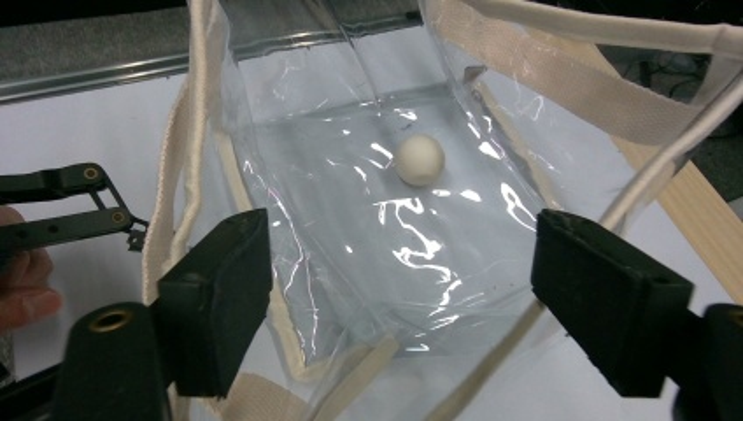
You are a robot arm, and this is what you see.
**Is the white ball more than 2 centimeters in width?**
yep

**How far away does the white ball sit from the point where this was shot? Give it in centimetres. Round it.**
32 centimeters

